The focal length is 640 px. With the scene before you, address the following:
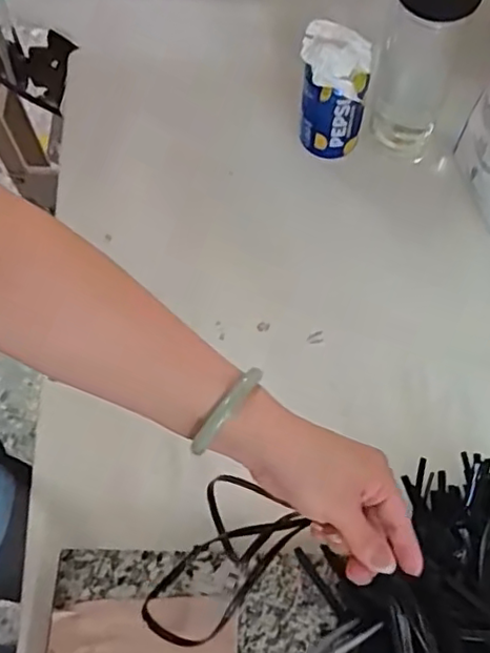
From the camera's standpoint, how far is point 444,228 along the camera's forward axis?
2.333ft

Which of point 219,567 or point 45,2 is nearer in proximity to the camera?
point 219,567

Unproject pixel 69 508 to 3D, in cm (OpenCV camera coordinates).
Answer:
(-15.4, 16.7, 58.5)

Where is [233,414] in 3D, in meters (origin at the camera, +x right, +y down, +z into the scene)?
(-0.005, 0.058, 0.406)

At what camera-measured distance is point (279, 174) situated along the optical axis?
75.0cm

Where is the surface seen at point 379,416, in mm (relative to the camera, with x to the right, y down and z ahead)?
(126, 86, 578)

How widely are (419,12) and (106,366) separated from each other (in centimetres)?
42.0

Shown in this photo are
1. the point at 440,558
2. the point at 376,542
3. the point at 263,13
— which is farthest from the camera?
the point at 263,13

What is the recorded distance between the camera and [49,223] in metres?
0.385

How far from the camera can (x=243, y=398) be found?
40.8 cm

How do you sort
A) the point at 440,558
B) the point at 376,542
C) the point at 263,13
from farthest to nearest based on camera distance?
the point at 263,13 → the point at 440,558 → the point at 376,542

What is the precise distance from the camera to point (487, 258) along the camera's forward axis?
2.260 ft

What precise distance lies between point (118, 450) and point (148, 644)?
7.07 inches

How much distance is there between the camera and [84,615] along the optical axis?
1.719 ft

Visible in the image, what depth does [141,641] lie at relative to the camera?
510 millimetres

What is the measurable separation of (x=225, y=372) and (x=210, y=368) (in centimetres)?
1.0

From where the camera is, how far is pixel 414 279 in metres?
0.711

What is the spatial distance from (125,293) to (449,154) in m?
0.501

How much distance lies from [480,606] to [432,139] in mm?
526

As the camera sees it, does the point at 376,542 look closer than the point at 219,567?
Yes

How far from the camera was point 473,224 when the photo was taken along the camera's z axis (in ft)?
2.312

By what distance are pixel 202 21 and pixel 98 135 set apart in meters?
0.180
